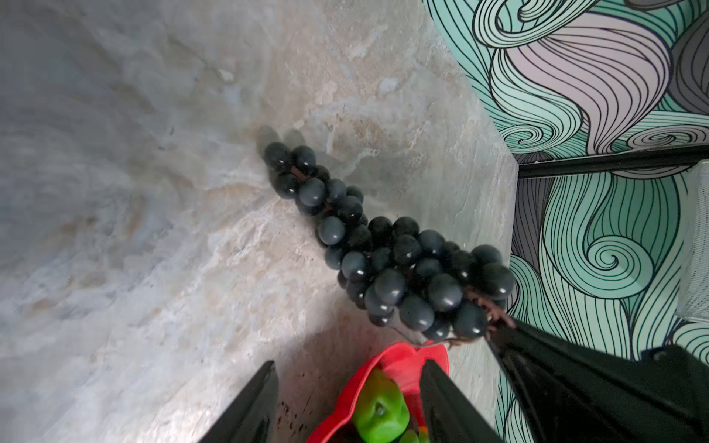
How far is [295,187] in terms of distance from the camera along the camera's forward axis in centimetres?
17.0

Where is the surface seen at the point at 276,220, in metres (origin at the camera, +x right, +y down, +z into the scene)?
(-0.053, -0.005, 0.179)

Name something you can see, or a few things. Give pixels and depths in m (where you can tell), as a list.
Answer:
- grapes (383, 249): 0.162 m
- red scalloped bowl (403, 360)

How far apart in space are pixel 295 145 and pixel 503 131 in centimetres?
58.7

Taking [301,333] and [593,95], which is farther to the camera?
[593,95]

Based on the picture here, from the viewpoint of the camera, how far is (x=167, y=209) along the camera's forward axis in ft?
0.441

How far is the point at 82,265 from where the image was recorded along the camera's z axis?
11.3 cm

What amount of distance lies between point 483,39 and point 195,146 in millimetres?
435

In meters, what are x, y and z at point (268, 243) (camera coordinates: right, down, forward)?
(-0.057, 0.010, 0.176)

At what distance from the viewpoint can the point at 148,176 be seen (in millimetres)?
128

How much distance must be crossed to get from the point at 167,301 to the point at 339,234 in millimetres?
104

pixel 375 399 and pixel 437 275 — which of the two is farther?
pixel 375 399

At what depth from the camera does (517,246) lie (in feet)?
2.317

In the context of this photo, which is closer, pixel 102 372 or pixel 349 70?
pixel 102 372

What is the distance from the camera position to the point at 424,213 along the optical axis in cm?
32.8

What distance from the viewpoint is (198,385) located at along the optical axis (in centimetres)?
14.9

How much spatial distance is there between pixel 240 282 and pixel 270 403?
0.096m

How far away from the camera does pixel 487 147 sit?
1.627 feet
